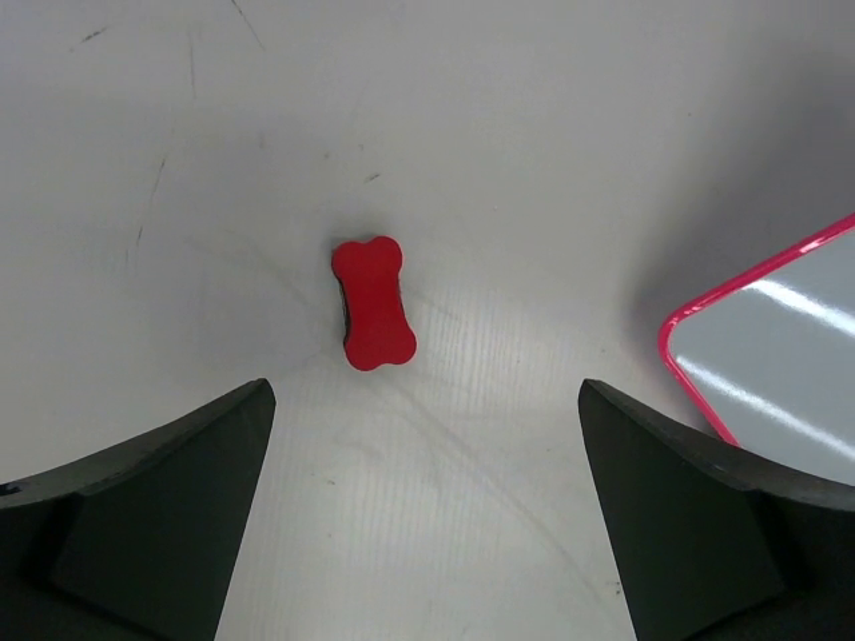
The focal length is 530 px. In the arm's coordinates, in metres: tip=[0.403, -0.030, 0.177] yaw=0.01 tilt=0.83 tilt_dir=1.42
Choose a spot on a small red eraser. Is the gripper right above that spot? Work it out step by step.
Small red eraser: at (366, 267)
Where the gripper would land: (382, 341)
Gap right in the picture ~ -0.009 m
Gap up in the picture ~ 0.041 m
Picture right, in the arm's axes = (cos(yaw), sin(yaw)) = (cos(0.01), sin(0.01)) = (1.000, 0.010)
Picture up, in the arm's axes = (-sin(yaw), cos(yaw)) = (-0.010, 1.000)
Move = gap right * picture right + gap up * picture up = -0.009 * (1.000, 0.010) + 0.041 * (-0.010, 1.000) = (-0.009, 0.041) m
New position = tip + move = (0.403, -0.030) + (-0.009, 0.041) = (0.394, 0.011) m
Distance to move = sqrt((-0.009)**2 + 0.041**2) = 0.042 m
Lined up (within 0.02 m)? 0.042 >= 0.02, so no
